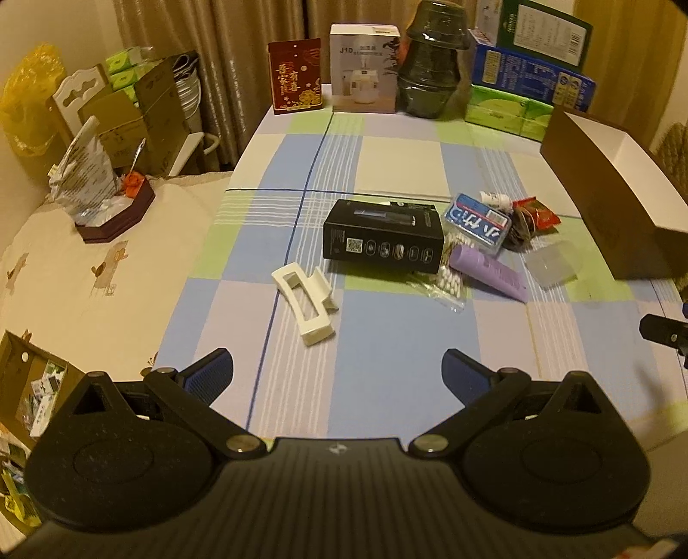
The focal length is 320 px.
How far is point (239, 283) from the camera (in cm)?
36.5
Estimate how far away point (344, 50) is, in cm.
50.9
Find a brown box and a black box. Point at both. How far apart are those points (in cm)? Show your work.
Brown box: at (600, 154), depth ~ 35.7 cm
Black box: at (402, 237), depth ~ 32.3 cm
Offset in the image plane ~ 38.8 cm
Depth offset = 35.7 - 32.3 = 3.4 cm
Distance = sqrt(offset in the image plane**2 + depth offset**2) = sqrt(38.8**2 + 3.4**2) = 38.9 cm
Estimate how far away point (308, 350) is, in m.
0.312
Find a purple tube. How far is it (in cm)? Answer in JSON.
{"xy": [467, 261], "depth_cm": 32.9}
